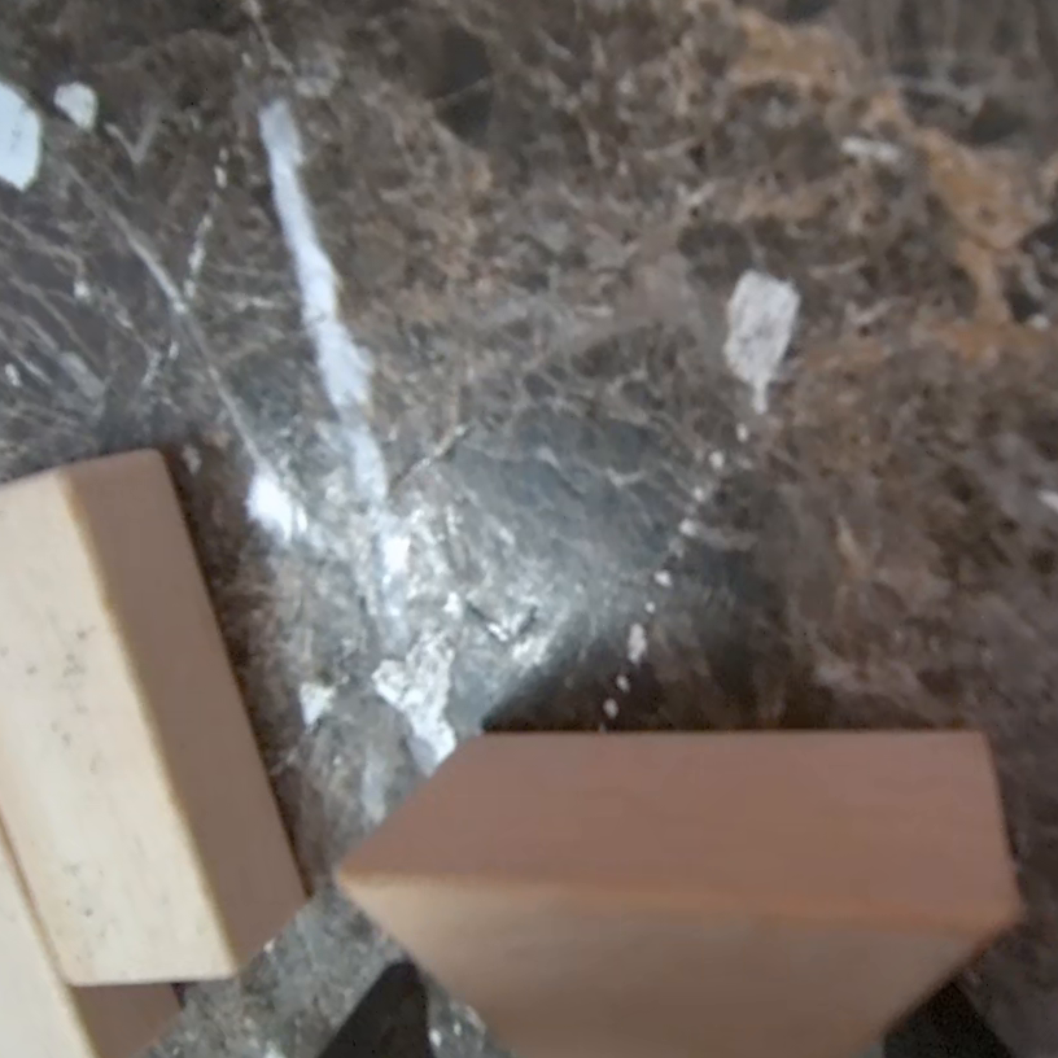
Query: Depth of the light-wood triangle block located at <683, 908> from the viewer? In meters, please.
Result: Approx. 0.069m
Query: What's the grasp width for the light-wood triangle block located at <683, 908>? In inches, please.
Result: Approx. 1.7in
